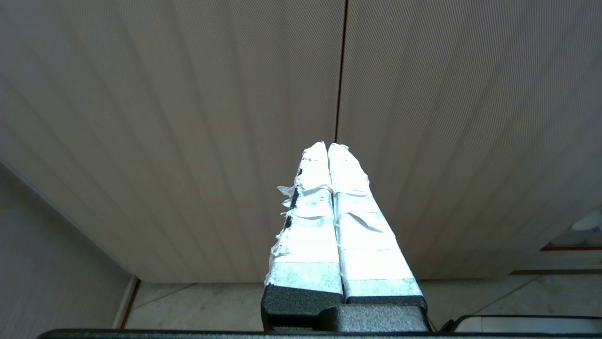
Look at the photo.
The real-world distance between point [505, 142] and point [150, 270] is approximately 61.2 cm.
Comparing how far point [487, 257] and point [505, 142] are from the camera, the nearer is point [505, 142].
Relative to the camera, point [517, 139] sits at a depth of 34.9 cm.
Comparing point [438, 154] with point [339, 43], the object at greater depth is point [438, 154].
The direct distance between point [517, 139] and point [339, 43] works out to 24.9 cm.
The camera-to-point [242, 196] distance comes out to 40.9 cm.
